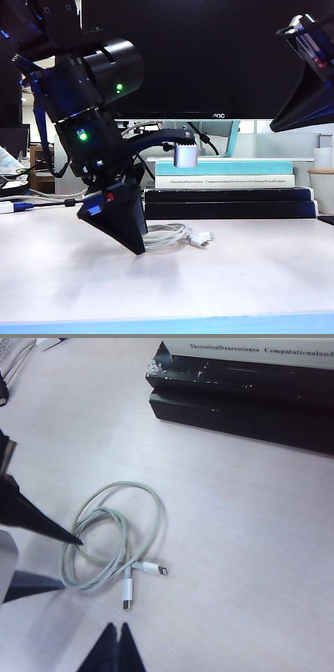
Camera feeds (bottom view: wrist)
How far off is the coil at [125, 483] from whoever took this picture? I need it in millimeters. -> 306mm
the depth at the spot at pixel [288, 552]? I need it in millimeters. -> 223mm
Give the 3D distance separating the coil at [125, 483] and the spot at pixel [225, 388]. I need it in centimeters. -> 12.5cm
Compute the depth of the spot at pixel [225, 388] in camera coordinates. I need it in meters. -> 0.249m
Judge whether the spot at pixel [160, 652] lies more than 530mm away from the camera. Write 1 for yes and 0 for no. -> 0
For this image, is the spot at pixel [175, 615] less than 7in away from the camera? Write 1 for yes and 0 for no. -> 0
